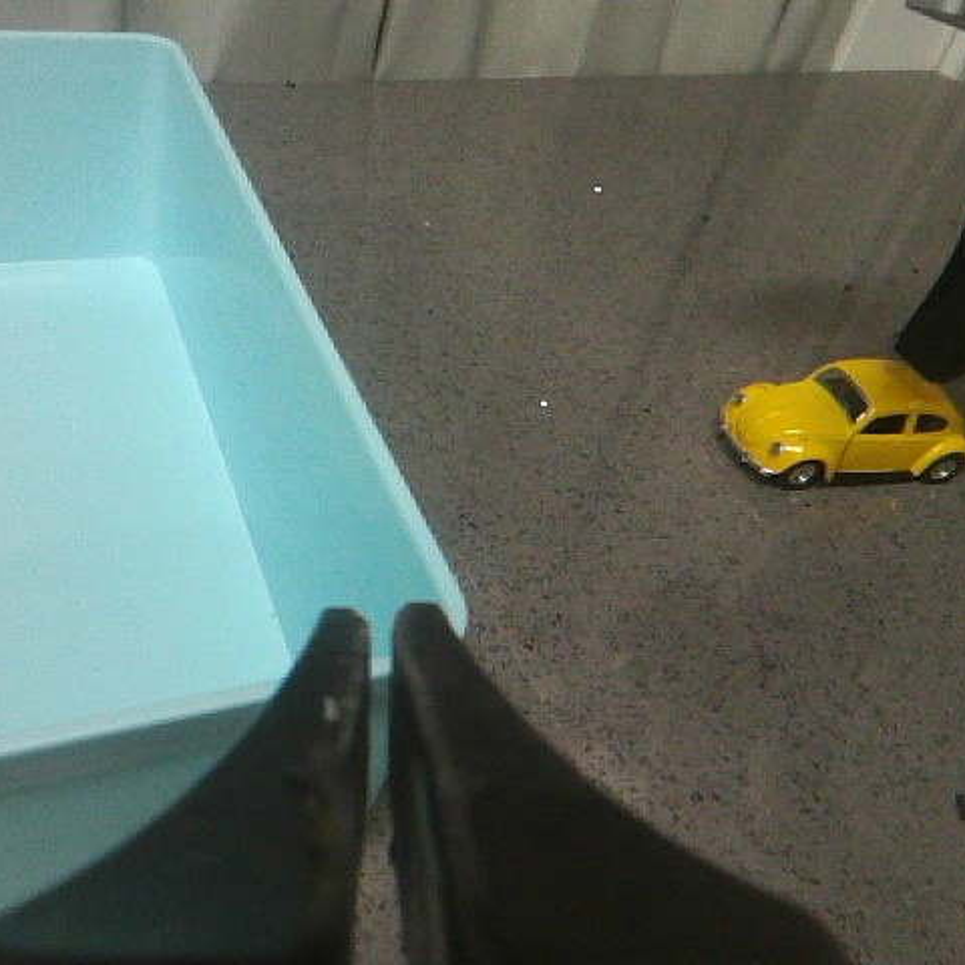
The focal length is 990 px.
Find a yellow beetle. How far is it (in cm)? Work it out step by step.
Pixel: (863, 413)
Edge pixels: (848, 361), (853, 471)
Size in the image = sqrt((853 - 848)**2 + (471 - 361)**2) = 110 px
Physical size ~ 4.8 cm
Distance = focal length * physical size / size in the image = 990 * 4.8 / 110 = 43.2 cm
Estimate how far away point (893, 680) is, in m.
0.348
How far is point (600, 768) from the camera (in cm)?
30.4
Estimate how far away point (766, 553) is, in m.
0.387
